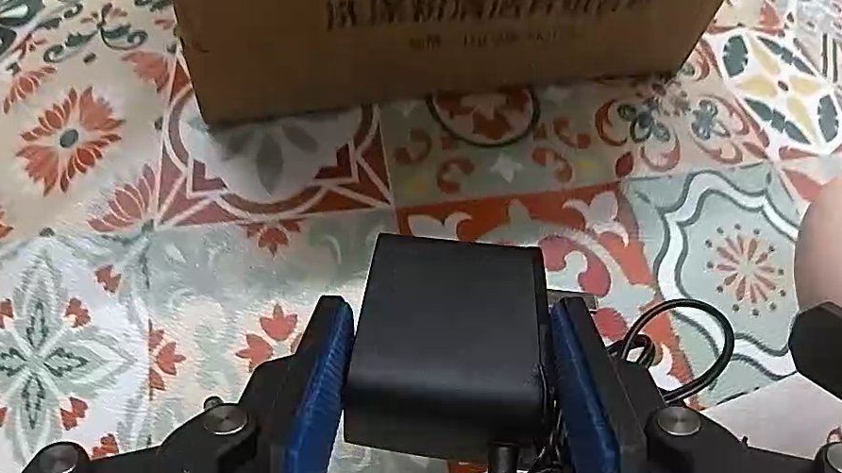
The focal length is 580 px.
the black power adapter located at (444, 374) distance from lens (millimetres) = 107
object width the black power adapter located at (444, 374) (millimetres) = 37
